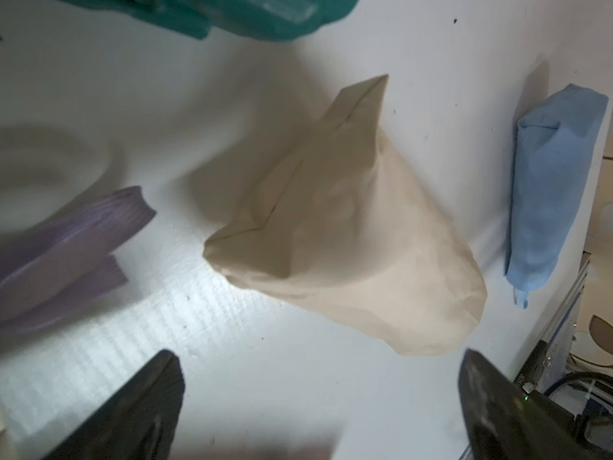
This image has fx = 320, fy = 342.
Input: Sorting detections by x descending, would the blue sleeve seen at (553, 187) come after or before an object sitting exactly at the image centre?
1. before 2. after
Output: 1
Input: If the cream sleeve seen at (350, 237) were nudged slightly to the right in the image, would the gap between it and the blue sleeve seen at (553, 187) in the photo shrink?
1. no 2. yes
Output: 2
